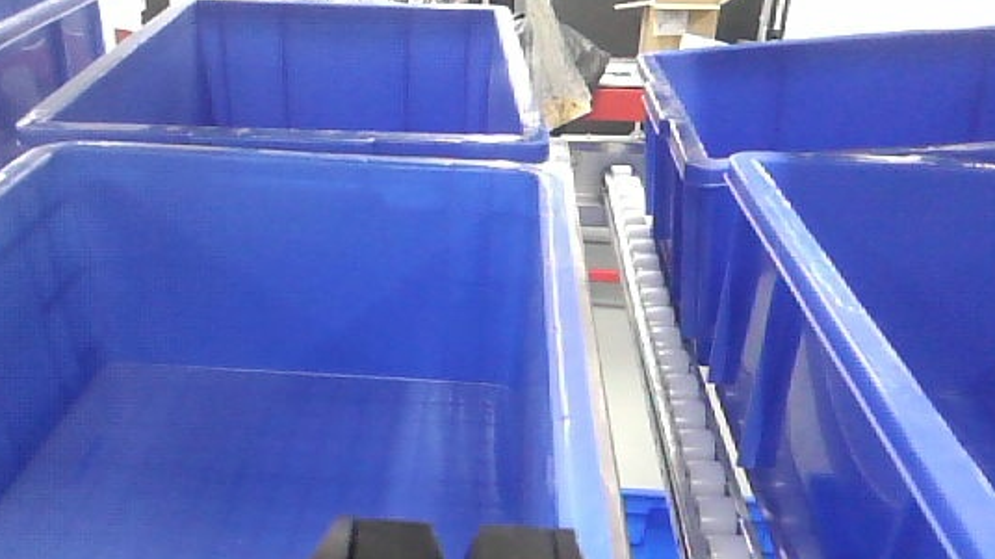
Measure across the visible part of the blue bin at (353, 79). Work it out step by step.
True size ≈ 34.1 cm
Opposite edges: (90, 70), (527, 85)
Size in pixels = √((527 − 90)² + (85 − 70)²) = 437 px
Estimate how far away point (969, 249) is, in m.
0.599
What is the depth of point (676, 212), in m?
0.724
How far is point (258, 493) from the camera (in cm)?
53.3
